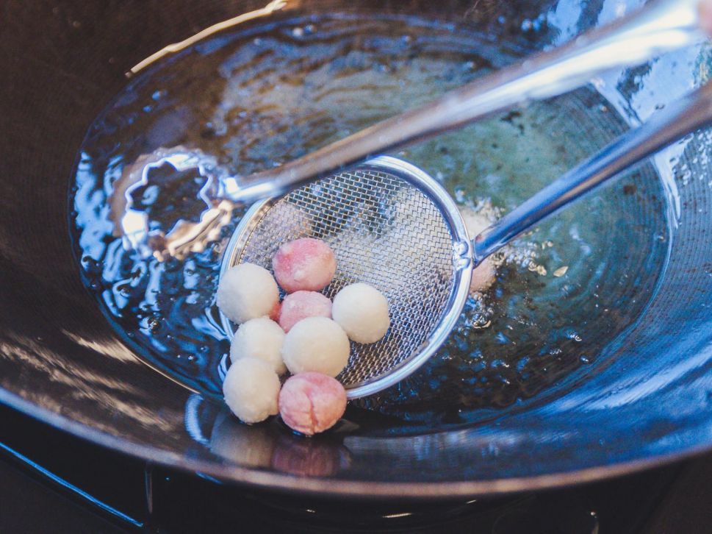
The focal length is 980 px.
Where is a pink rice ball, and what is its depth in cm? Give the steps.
Pixel: (311, 402)
Opposite edges: (279, 407), (345, 396)
Span in the image = sqrt((345 - 279)**2 + (407 - 396)**2) = 67 px
Actual span ~ 2.6 cm
Distance from the camera = focal length * actual span / span in the image = 980 * 2.6 / 67 = 38.0 cm
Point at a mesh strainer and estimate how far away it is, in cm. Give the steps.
Pixel: (378, 254)
Opposite edges: (300, 187), (450, 326)
Span in the image = sqrt((450 - 300)**2 + (326 - 187)**2) = 205 px
Actual span ~ 9.0 cm
Distance from the camera = focal length * actual span / span in the image = 980 * 9.0 / 205 = 43.0 cm
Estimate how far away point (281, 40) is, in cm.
49.1
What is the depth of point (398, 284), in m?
0.426
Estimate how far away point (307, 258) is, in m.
0.404
